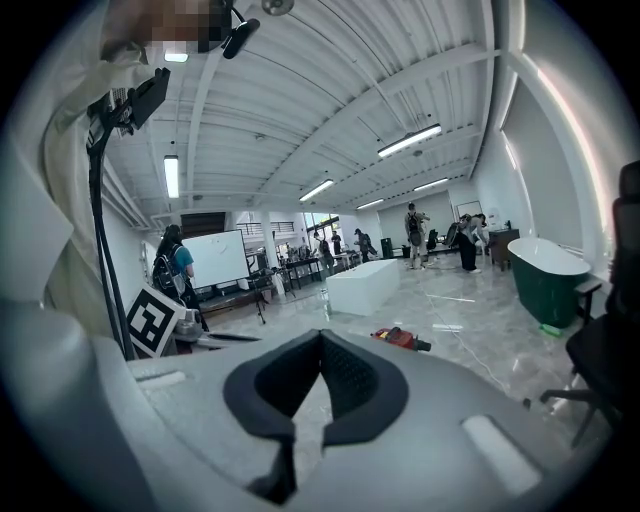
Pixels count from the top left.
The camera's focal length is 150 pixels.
| deeper object, the vacuum cleaner at (400, 338) vs the spot at pixel (225, 278) | the spot at pixel (225, 278) |
| farther object (the spot at pixel (439, 207) | the spot at pixel (379, 320)) | the spot at pixel (439, 207) |
| camera depth of the spot at pixel (335, 176) | 12.0 feet |
| depth at the spot at pixel (283, 244) | 17.2 feet |
